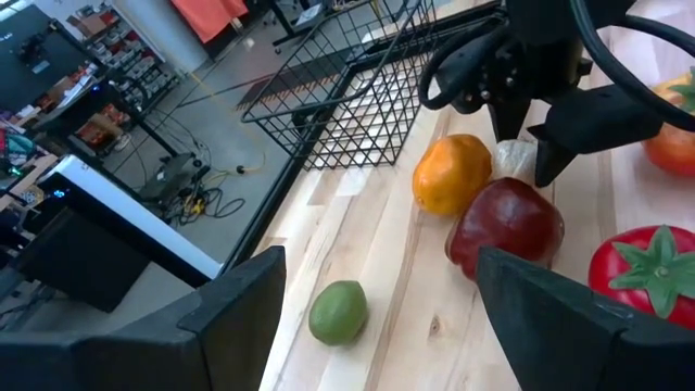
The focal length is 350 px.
(1) Figure out whether the small green lime lies left or right of the hand. Tell me briefly.
Solution: Left, no doubt.
(2) Project the fingertip-to-small green lime vector onto the approach axis: how long is it? Tell me briefly.
Solution: Estimated 15.6 cm.
(3) Per the end effector's camera, does it need to go up or down to point at the small green lime? Tell me briefly.
Solution: I'd say down.
